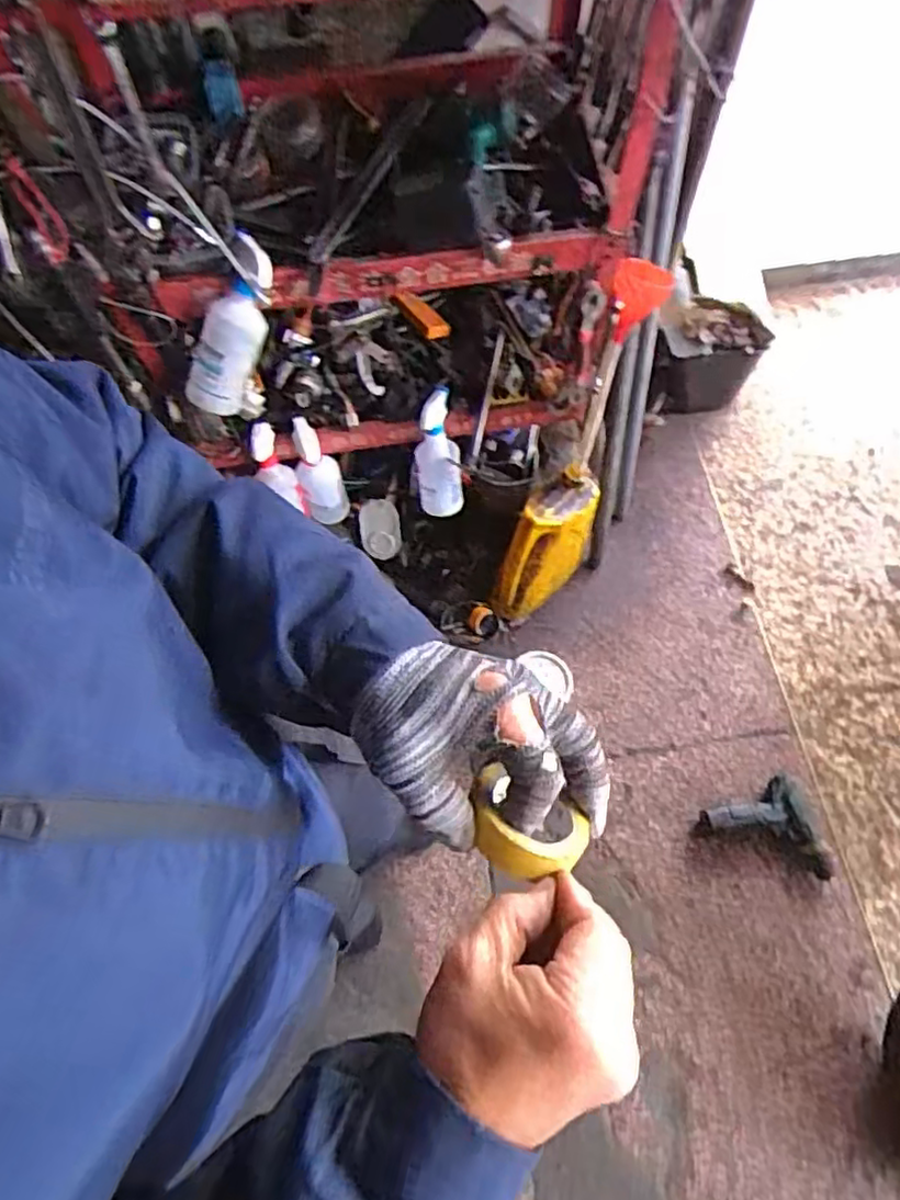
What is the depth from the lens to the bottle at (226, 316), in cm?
89.7
